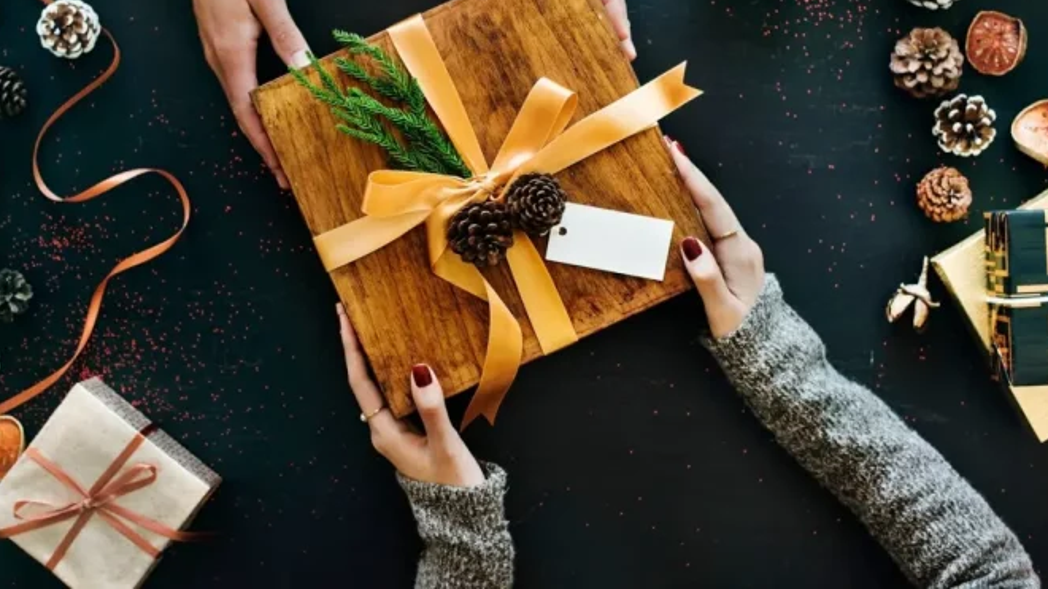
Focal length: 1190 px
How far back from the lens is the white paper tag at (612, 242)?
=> 0.922 meters.
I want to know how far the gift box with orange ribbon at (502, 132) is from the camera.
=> 0.926 meters.
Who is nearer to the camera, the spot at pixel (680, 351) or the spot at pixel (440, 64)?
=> The spot at pixel (440, 64).
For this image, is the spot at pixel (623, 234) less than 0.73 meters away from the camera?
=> No.
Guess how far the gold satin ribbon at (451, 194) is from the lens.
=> 0.904 meters.
